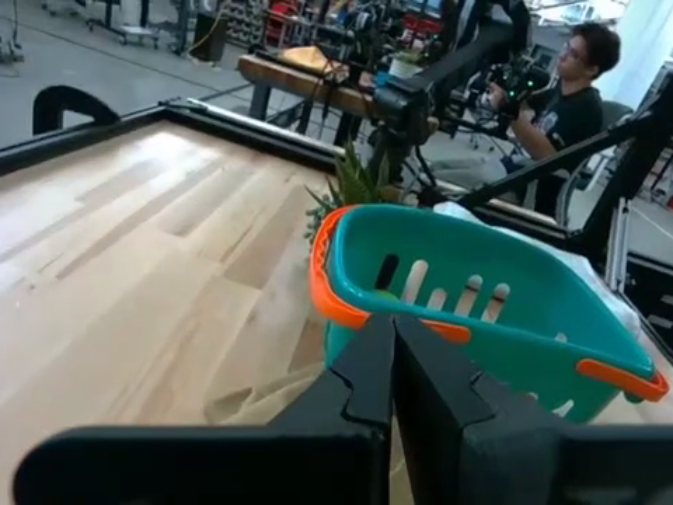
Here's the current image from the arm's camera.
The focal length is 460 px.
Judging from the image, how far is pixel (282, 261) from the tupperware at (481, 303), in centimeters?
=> approx. 19.4 cm
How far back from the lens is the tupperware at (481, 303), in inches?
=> approx. 16.2 in
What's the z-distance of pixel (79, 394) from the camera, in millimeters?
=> approx. 260 mm
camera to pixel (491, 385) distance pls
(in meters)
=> approx. 0.068 m
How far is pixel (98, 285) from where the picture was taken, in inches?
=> approx. 13.6 in
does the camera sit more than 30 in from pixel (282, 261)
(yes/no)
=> no
